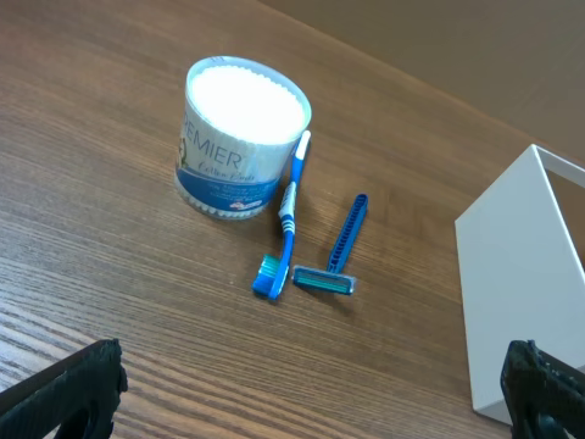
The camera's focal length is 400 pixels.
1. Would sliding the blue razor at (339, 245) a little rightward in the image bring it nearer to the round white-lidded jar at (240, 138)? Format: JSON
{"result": "no"}
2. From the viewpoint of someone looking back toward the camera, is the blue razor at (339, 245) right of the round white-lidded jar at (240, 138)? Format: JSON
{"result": "no"}
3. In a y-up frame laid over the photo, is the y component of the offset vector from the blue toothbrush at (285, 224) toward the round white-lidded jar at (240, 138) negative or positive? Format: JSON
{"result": "positive"}
